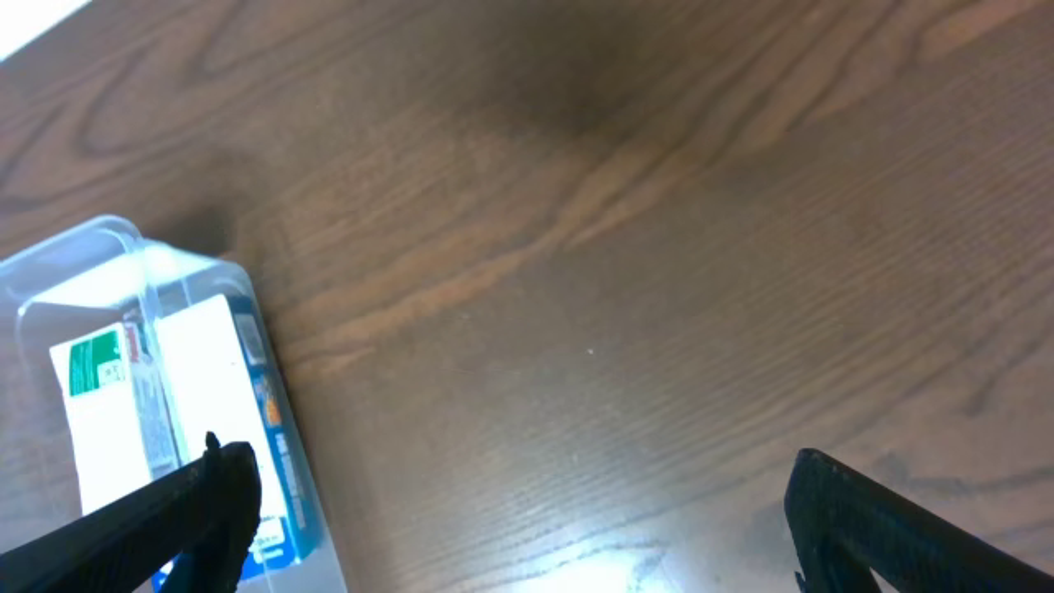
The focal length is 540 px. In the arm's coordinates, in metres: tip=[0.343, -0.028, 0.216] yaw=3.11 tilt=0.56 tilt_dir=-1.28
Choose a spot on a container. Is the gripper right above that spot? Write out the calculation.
Container: pixel (101, 277)
Going straight down, the gripper lands at: (599, 392)
Error right in the picture: about -0.295 m
Error up in the picture: about 0.067 m
Picture right, in the arm's axes = (cos(yaw), sin(yaw)) = (cos(3.11), sin(3.11)) = (-1.000, 0.032)
Picture up, in the arm's axes = (-sin(yaw), cos(yaw)) = (-0.032, -1.000)
Move = error right * picture right + error up * picture up = -0.295 * (-1.000, 0.032) + 0.067 * (-0.032, -1.000) = (0.293, -0.076) m
Target = tip + move = (0.343, -0.028) + (0.293, -0.076) = (0.636, -0.104) m
Distance to move = sqrt(0.293^2 + (-0.076)^2) = 0.303 m
Lined up (within 0.02 m)? 0.303 >= 0.02, so no
